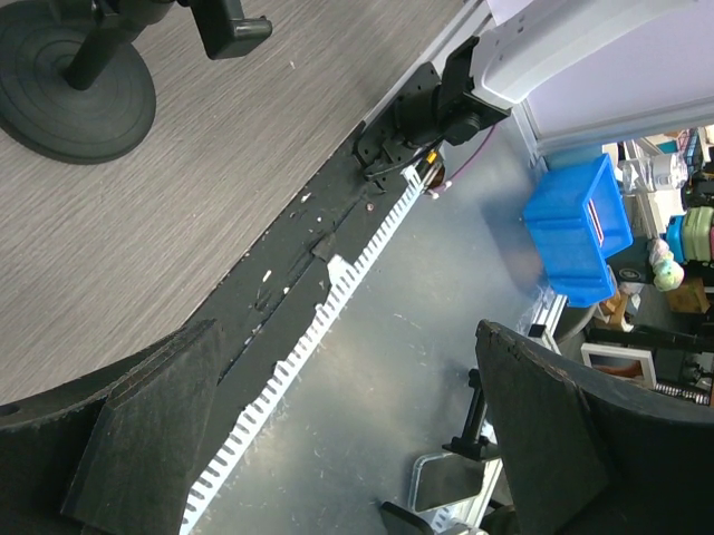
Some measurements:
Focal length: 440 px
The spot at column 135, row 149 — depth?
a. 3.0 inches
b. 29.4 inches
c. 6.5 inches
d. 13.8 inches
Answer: d
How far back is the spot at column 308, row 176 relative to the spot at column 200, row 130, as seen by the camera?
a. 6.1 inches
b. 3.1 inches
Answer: b
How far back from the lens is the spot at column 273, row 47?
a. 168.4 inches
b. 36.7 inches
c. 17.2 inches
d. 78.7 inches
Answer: c
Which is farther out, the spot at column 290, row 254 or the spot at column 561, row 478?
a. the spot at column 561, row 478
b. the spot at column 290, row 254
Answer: b
